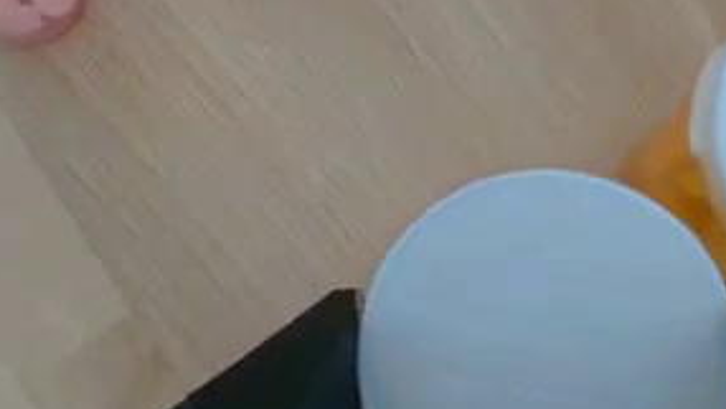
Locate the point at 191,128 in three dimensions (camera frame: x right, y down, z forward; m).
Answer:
(-0.035, -0.016, 0.177)

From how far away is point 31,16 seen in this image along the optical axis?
177 mm

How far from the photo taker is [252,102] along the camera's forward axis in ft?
0.58

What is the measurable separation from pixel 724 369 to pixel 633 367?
1.1 cm

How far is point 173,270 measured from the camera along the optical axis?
17.3 cm

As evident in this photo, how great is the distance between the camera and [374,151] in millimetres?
174

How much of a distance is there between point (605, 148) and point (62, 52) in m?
0.12

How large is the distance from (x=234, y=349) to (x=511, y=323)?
0.09 meters

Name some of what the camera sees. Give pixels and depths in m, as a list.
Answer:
- orange medicine bottle (547, 397): 0.092 m

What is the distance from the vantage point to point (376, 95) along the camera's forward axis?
175 mm

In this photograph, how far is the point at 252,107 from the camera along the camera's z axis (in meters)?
0.18

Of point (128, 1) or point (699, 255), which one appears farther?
point (128, 1)

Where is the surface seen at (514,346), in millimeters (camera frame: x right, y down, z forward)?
(17, 16, 93)

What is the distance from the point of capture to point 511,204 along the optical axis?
0.10m

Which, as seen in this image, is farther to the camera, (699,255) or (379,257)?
(379,257)

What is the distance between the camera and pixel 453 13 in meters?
0.18

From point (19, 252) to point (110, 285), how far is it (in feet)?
0.12

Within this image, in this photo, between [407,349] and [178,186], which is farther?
[178,186]
